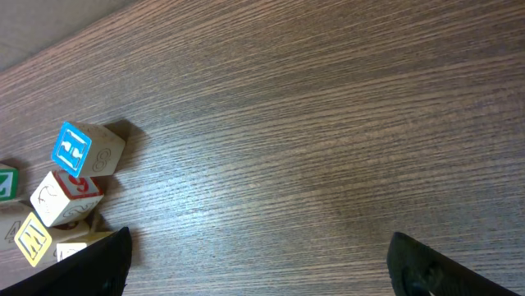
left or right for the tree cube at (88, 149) left
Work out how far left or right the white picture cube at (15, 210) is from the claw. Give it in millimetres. 208 millimetres left
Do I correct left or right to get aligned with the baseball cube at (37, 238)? left
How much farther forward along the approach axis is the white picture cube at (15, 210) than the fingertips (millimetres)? 108 millimetres
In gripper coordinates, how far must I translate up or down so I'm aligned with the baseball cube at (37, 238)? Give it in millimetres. 67 millimetres down
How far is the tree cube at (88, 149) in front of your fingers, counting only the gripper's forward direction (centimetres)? 8.8 centimetres
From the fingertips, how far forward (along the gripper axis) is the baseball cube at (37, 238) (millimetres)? 71 millimetres
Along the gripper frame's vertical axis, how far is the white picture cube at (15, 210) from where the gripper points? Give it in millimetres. 71 millimetres down
